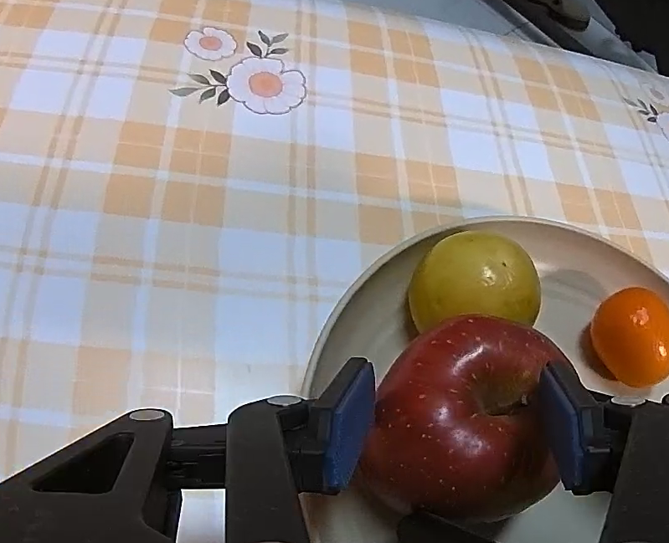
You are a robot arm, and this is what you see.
Input: camera to pixel 352,48 distance pls
Output: approx. 0.320 m
Input: what depth is pixel 388,291 at
Output: approx. 0.222 m
Input: For pixel 148,448 and pixel 191,119, whose distance to the camera is larger?
Output: pixel 191,119
Input: How far does the camera sit from pixel 85,426?
Output: approx. 0.194 m
Input: Estimate, in the real 3D scene, the distance from pixel 352,48 to pixel 388,291.
Output: approx. 0.159 m
Input: How far from the camera would you say pixel 300,412 is?
Output: approx. 0.113 m
